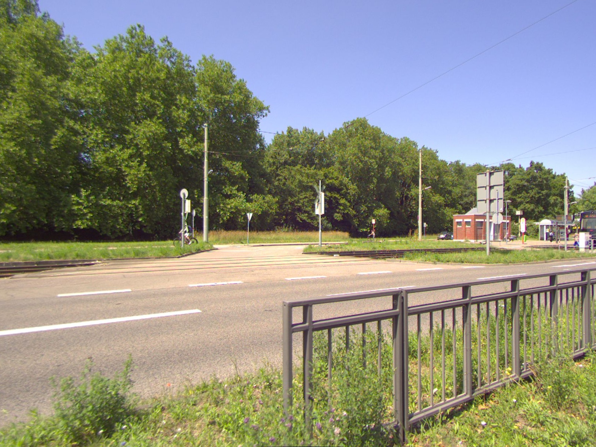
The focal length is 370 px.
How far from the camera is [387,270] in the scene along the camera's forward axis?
13.1 meters

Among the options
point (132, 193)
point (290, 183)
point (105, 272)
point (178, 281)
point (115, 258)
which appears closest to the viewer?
point (178, 281)

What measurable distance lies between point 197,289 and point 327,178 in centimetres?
5471

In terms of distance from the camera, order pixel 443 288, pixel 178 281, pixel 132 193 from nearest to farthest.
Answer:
pixel 443 288 → pixel 178 281 → pixel 132 193

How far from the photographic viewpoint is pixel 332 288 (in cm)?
937

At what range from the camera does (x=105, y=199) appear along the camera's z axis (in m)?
33.4

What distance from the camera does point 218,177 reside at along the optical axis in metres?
46.7

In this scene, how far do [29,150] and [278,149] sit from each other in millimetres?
45622

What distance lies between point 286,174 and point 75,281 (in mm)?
54618

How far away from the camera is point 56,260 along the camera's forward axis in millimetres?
15940

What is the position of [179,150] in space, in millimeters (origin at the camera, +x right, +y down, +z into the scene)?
(-14026, -8311, 44062)

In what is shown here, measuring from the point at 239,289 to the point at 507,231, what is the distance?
5052 cm

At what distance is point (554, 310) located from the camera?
5728 mm

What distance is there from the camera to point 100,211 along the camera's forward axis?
3407 centimetres

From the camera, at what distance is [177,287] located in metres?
9.31

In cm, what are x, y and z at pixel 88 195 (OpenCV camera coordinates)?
(-1849, -234, 3297)

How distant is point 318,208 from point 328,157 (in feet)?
156

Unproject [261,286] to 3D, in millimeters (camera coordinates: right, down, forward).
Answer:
(-929, 1544, 9402)

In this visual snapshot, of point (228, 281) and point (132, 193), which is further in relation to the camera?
point (132, 193)

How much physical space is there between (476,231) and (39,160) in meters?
46.8

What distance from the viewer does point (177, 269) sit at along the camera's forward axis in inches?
481

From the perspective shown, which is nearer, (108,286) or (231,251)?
(108,286)

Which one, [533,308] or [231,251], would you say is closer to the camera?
[533,308]
